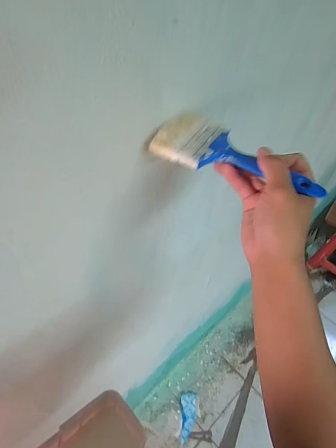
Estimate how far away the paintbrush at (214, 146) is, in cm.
33.0
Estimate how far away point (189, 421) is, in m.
1.309
